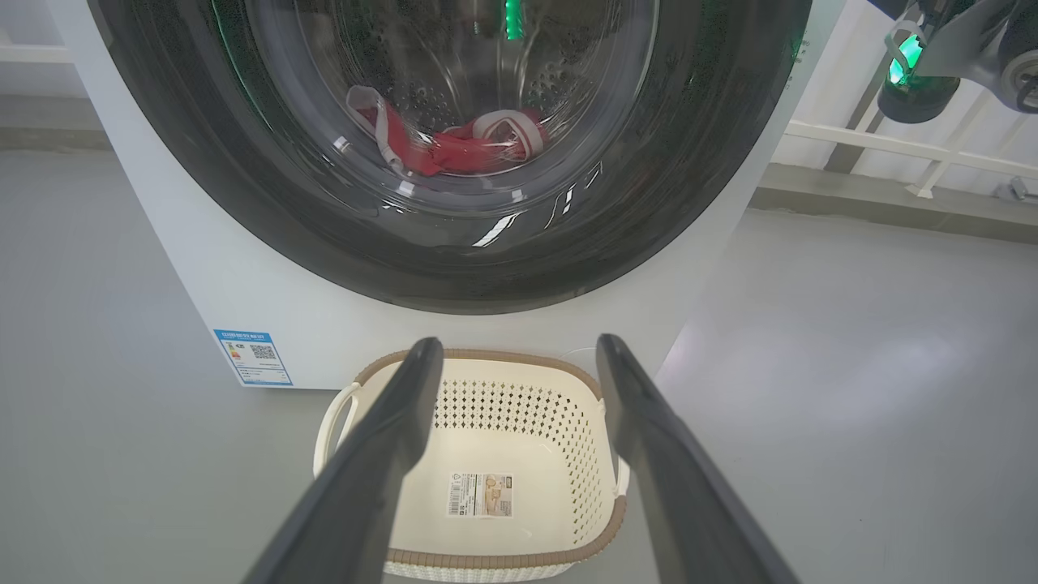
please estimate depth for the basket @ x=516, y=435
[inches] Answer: ~22.5 in
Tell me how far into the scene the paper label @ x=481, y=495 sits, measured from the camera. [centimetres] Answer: ~50.7 cm
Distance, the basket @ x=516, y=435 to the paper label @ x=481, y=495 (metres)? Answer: ~0.098 m
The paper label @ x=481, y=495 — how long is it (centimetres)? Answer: ~8.3 cm
